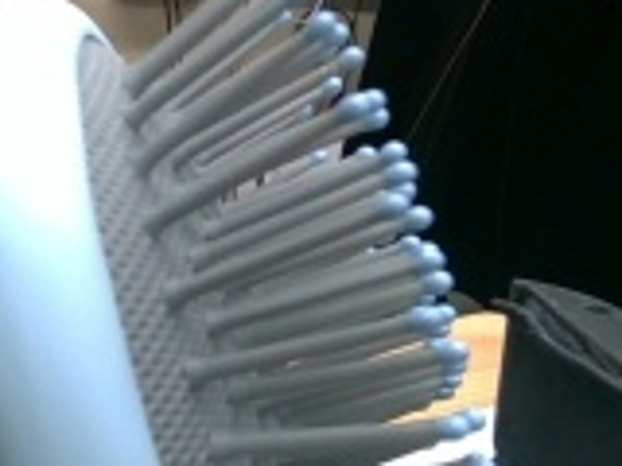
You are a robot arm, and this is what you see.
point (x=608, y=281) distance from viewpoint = 1.42 meters
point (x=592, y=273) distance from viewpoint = 1.44 meters
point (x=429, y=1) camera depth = 1.29 meters
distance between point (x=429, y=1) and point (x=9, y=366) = 1.29 meters
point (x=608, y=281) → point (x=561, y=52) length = 0.37 meters
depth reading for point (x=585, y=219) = 1.44 meters
